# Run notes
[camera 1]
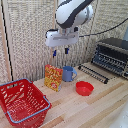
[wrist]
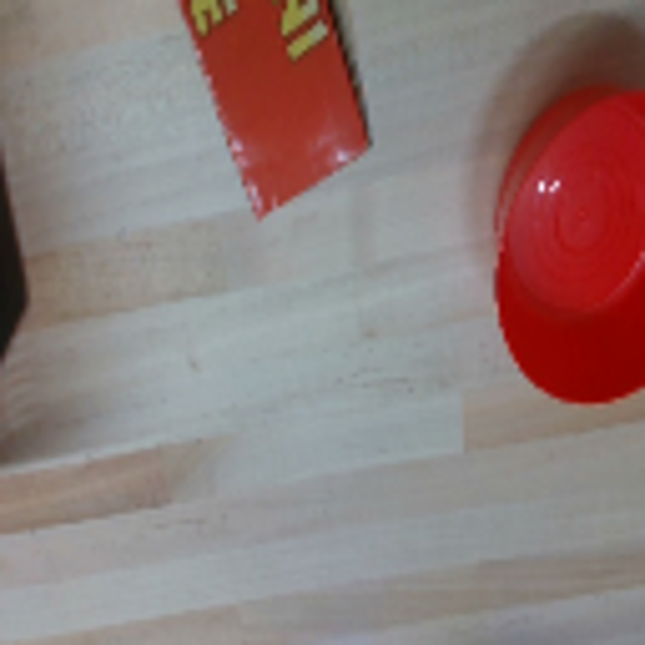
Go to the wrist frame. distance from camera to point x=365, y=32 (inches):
12.6
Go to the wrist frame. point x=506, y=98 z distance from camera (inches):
12.9
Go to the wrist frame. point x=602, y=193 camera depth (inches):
13.5
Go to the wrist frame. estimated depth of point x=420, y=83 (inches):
12.9
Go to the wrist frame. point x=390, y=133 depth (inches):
13.2
